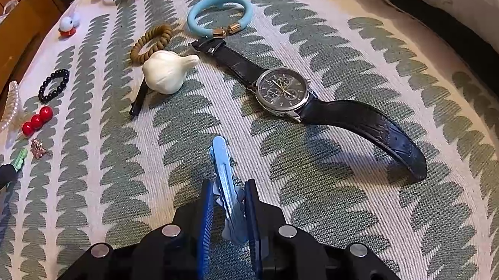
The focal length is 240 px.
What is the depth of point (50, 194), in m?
0.178
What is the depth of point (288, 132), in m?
0.148
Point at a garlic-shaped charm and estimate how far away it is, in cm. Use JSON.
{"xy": [165, 70], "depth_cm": 15.6}
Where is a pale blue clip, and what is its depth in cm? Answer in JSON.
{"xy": [230, 196], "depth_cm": 10.8}
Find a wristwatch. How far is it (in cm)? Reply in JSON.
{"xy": [283, 92], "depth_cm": 15.6}
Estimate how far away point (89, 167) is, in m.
0.180
